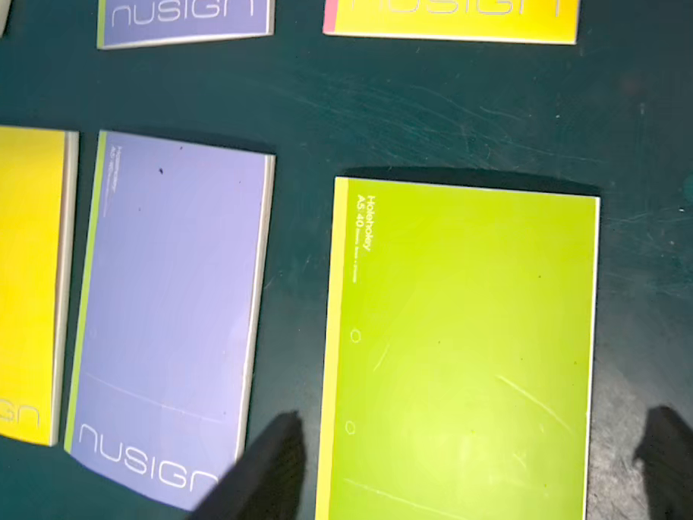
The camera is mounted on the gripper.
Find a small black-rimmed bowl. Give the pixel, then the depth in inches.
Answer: no small black-rimmed bowl in view
Verify: point (486,119) has smaller depth from the camera than point (159,360). Reply YES or NO.
Answer: YES
i need the depth for point (494,252)
No need to be exact.
Answer: 10 in
Is the green notebook @ (461,403) nearer the camera than point (162,80) is? Reply YES or NO.
Answer: YES
